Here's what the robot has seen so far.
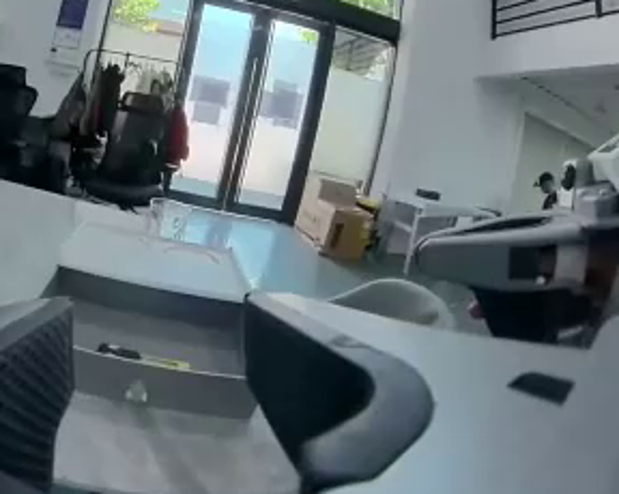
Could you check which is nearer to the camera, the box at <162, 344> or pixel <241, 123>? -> the box at <162, 344>
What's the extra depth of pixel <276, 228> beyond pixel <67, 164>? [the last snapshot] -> 1.42 m
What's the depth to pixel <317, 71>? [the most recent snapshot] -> 3.56 m
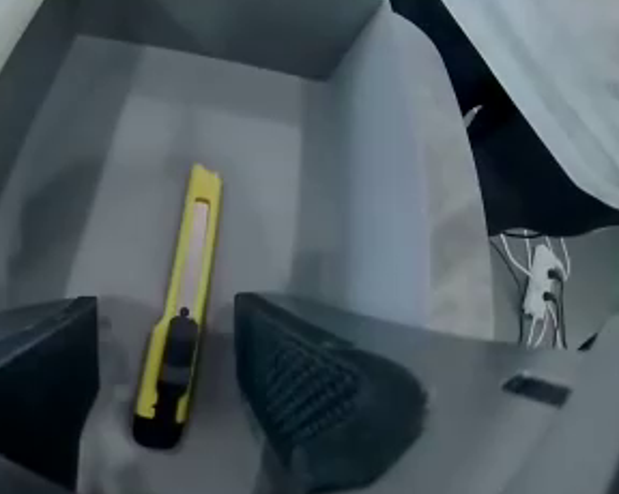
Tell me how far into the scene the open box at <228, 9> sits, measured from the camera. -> 0.11 m
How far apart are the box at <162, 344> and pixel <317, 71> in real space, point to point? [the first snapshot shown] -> 3.84 m
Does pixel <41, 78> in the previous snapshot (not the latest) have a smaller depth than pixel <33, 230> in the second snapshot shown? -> no
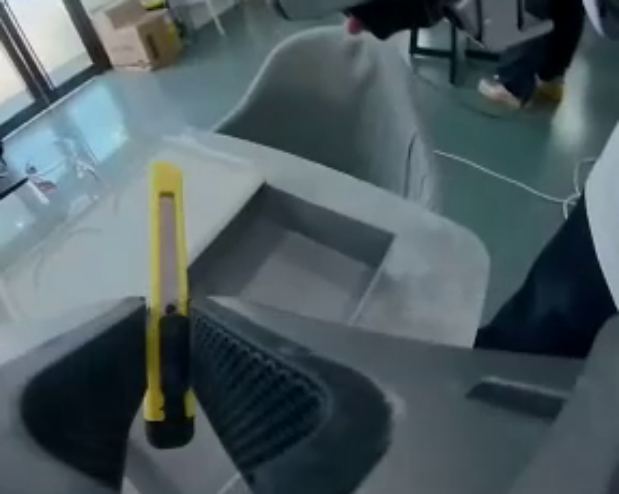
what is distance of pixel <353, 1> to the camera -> 0.14 m
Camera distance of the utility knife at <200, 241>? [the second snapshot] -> 0.11 m
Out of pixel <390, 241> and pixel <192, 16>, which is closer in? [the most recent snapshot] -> pixel <390, 241>
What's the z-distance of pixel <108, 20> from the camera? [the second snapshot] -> 0.10 m
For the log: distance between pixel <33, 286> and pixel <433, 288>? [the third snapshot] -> 0.34 m
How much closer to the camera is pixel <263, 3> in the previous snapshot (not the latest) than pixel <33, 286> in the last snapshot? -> 0.12 m
